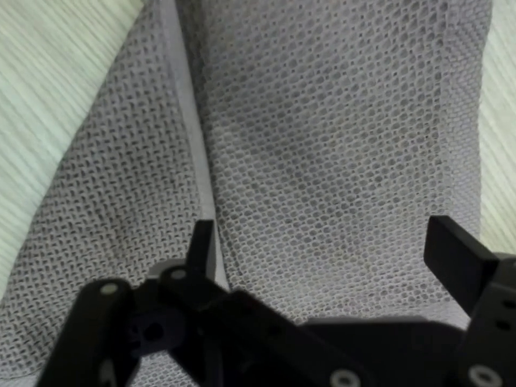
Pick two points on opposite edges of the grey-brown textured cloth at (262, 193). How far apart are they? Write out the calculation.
Real size ≈ 23.7 cm
Opposite edges: (47, 193), (479, 193)
Apparent size = 479 − 47 = 432 px
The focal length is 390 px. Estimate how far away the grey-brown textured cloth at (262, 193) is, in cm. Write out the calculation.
Depth = focal length × real size ÷ apparent size = 390 × 23.7 ÷ 432 = 21.4 cm
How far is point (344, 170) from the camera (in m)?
0.218
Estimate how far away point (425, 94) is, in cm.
20.1
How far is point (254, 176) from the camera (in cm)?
21.5
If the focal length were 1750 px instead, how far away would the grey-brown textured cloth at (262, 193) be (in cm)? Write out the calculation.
Depth = focal length × real size ÷ apparent size = 1750 × 23.7 ÷ 432 = 96.0 cm
